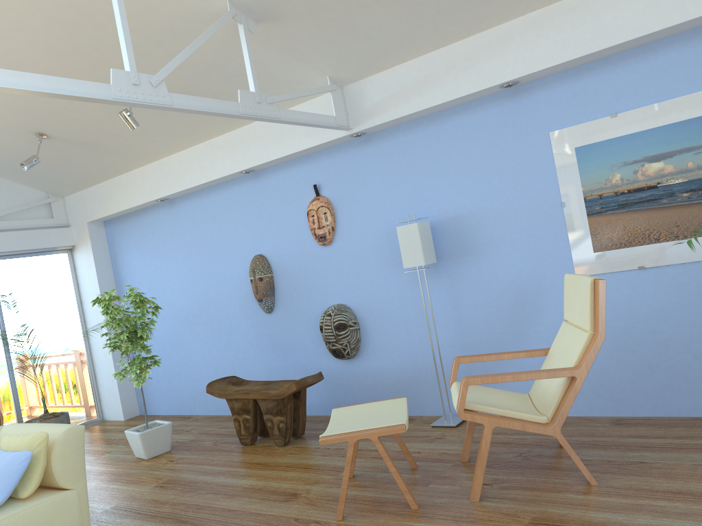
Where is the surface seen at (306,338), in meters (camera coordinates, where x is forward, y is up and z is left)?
(5.25, -0.65, 0.38)

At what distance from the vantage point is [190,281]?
6.05m

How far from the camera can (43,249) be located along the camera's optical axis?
654 centimetres

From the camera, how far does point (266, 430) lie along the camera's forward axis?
4856mm

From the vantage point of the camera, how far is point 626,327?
375cm

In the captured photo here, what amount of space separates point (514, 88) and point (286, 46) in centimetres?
154

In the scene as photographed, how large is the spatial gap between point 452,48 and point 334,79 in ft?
2.97

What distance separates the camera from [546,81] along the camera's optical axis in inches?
152

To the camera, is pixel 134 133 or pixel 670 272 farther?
pixel 134 133

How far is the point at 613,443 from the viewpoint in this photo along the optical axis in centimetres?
341

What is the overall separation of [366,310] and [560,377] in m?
2.01

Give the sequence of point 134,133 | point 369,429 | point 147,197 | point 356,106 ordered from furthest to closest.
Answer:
point 147,197, point 134,133, point 356,106, point 369,429

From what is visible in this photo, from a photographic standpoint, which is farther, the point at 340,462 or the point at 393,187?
the point at 393,187

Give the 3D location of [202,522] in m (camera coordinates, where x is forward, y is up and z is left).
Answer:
(3.37, -1.44, 0.82)

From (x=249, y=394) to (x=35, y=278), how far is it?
10.9 feet

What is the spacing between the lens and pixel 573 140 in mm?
3795

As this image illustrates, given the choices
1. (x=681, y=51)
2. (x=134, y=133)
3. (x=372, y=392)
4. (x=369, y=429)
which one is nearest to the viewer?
(x=369, y=429)

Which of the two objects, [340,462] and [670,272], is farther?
[340,462]

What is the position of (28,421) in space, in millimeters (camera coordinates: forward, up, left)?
(5581, -1457, 2961)

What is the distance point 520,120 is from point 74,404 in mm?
5510

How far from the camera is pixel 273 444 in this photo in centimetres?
465

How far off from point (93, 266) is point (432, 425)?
4259 millimetres

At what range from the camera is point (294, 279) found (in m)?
5.26
